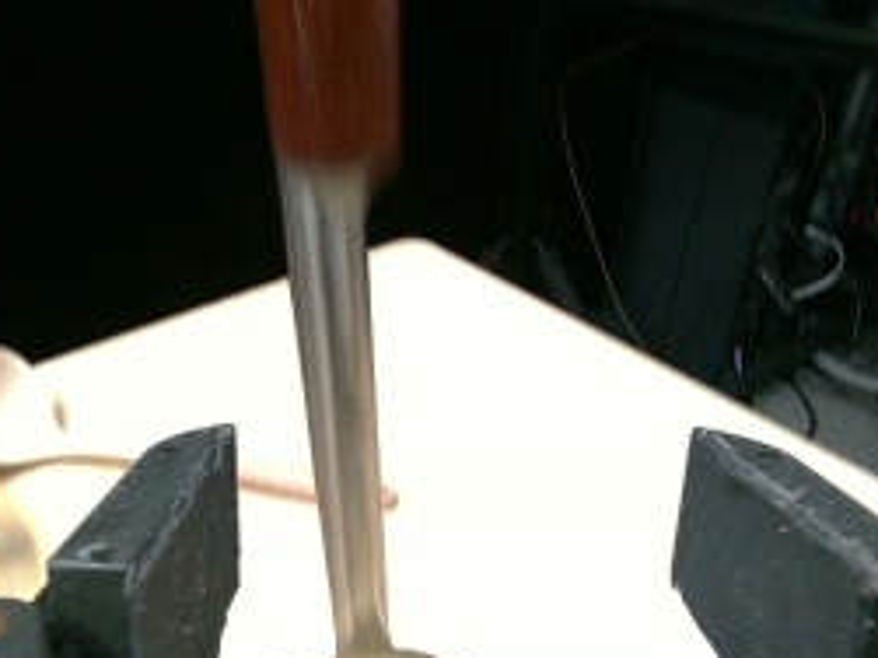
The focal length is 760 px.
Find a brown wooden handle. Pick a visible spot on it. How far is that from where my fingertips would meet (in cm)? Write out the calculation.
Where the fingertips would meet: at (443, 478), depth ≈ 11.2 cm
Brown wooden handle: at (330, 40), depth ≈ 13.4 cm
Forward = object depth − fingertip depth = 13.4 − 11.2 = 2.2 cm
Right of the fingertips ≈ -1.8 cm
Down from the fingertips ≈ -7.6 cm
Total distance = √(forward² + right² + down²) = √(2.2² + (-1.8)² + (-7.6)²) = 8.1 cm
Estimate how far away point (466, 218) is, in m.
1.531
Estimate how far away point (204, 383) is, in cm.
55.3
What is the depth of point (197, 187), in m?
1.183
